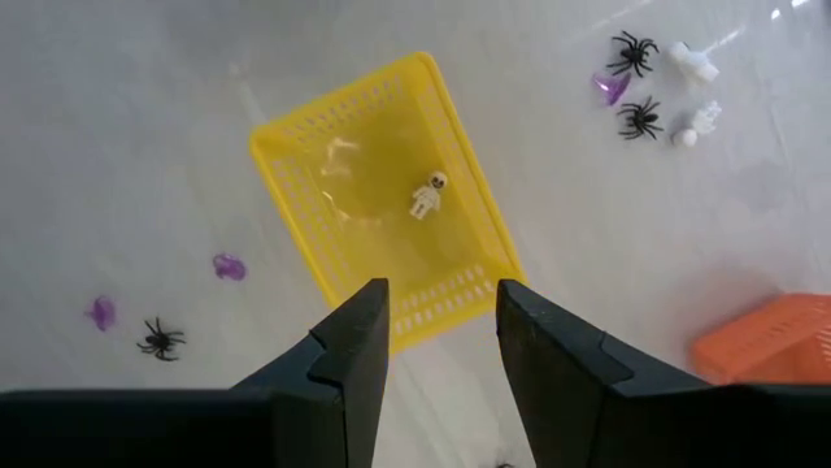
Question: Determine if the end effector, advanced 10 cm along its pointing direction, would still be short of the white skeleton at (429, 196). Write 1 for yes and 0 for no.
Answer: 1

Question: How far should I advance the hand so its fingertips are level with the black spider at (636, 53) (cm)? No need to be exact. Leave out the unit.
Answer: 22

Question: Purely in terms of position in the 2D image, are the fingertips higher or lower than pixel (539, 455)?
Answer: higher

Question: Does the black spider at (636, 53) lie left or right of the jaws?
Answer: right

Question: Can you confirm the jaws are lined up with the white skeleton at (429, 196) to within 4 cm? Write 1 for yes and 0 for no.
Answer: 1

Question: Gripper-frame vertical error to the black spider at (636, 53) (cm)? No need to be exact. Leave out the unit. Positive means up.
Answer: 7

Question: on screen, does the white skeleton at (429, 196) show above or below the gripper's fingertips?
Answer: above

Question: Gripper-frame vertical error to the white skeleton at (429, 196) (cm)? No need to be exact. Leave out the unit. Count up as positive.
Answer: -2

